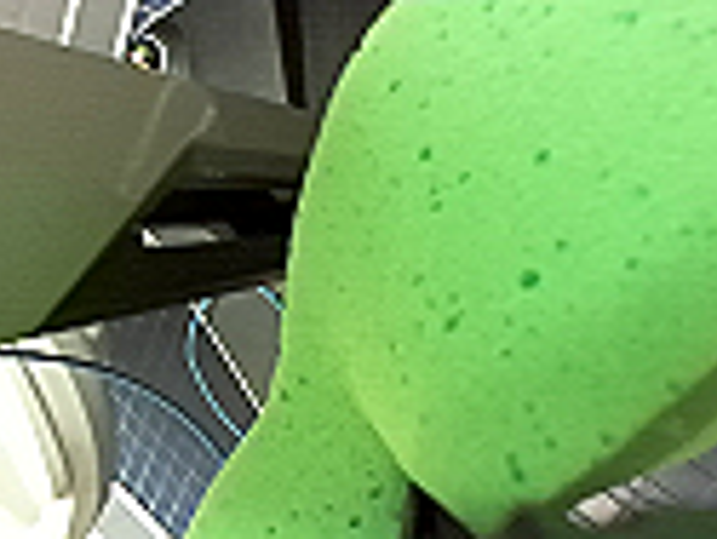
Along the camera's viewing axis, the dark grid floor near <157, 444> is 40.3 inches out.
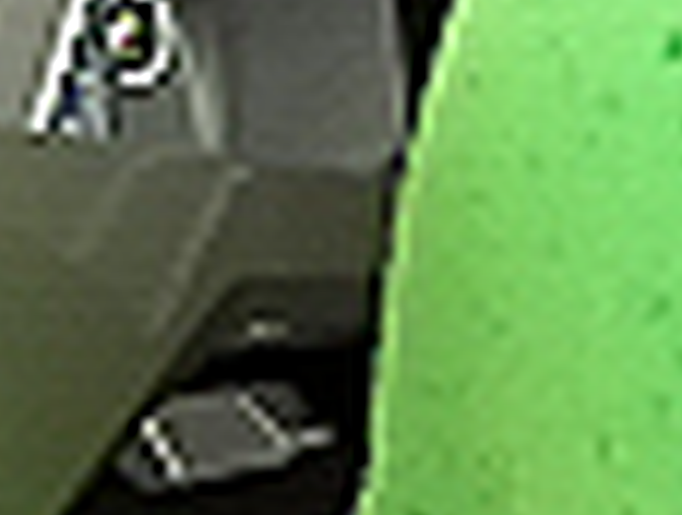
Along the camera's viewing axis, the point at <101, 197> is 6.8 inches out.
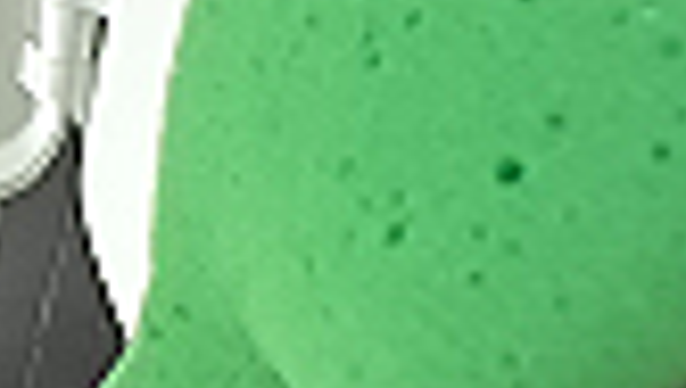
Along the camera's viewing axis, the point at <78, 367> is 35.0 inches out.
